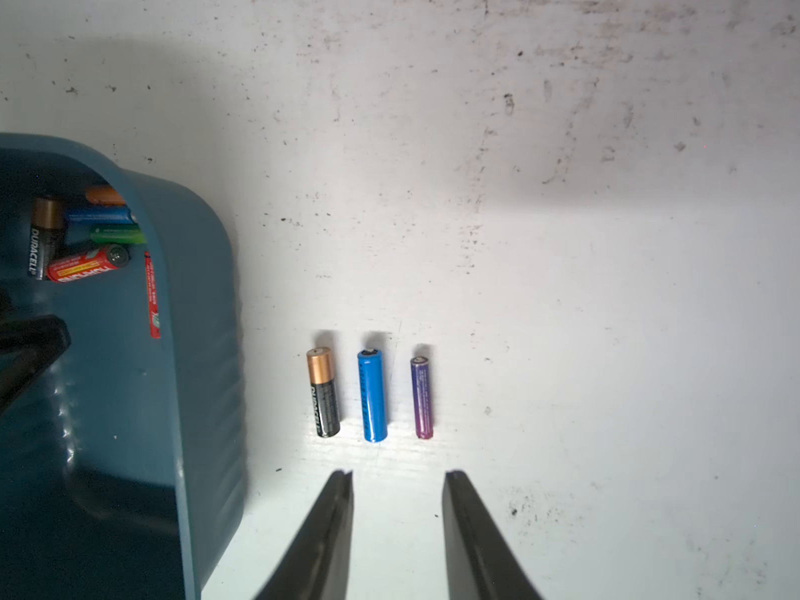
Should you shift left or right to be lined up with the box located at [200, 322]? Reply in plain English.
Horizontally, the box located at [200, 322] is offset from the gripper to the left.
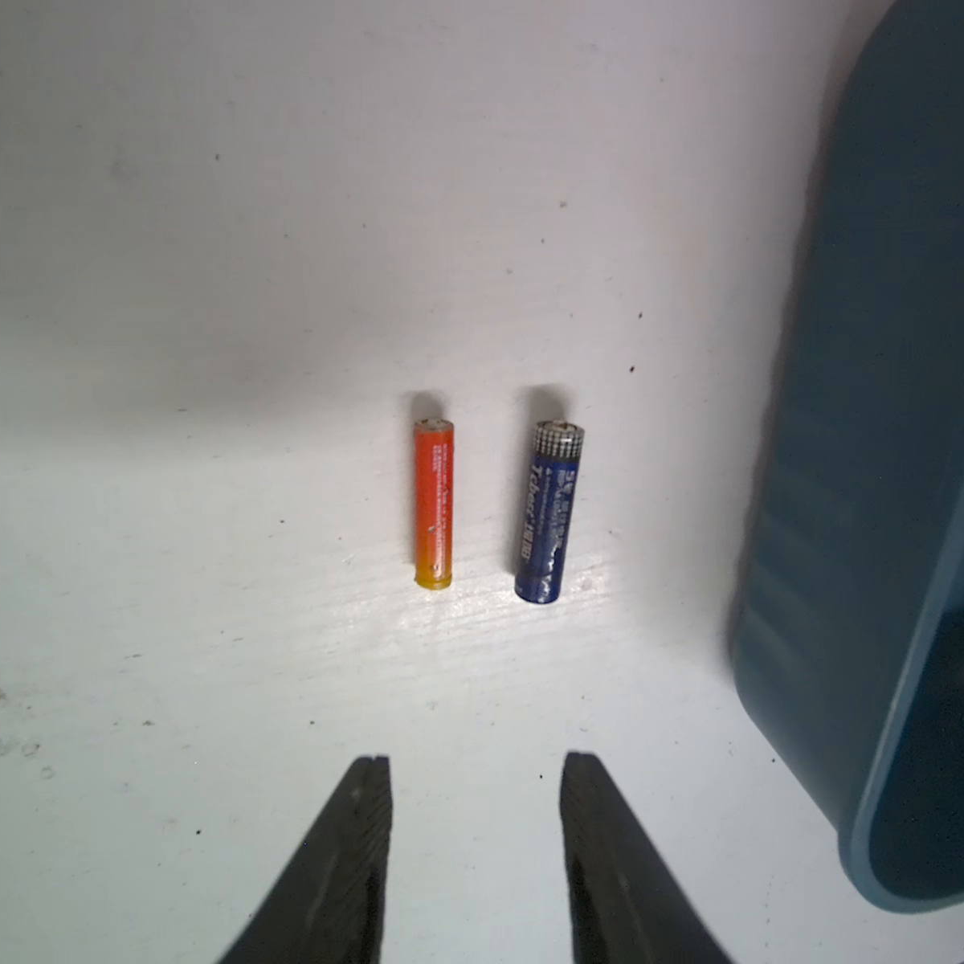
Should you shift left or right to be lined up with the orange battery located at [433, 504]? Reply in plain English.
Horizontally, the orange battery located at [433, 504] is offset from the gripper to the left.
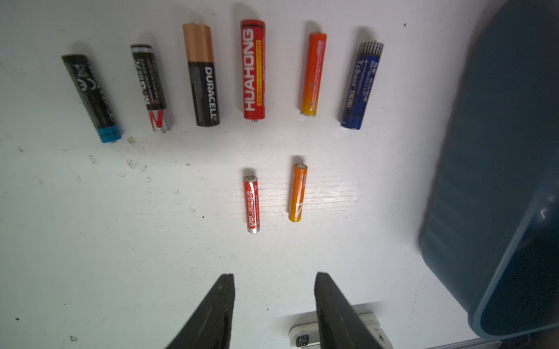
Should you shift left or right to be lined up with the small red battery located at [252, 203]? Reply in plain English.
Horizontally, the small red battery located at [252, 203] is offset from the gripper to the left.
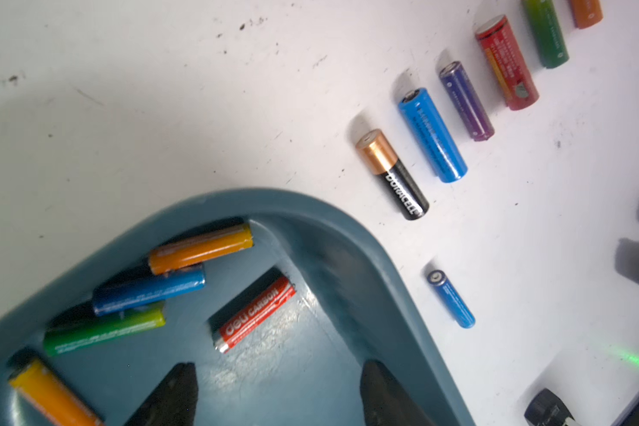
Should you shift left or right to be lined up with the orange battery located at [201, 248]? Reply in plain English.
Horizontally, the orange battery located at [201, 248] is offset from the gripper to the left.
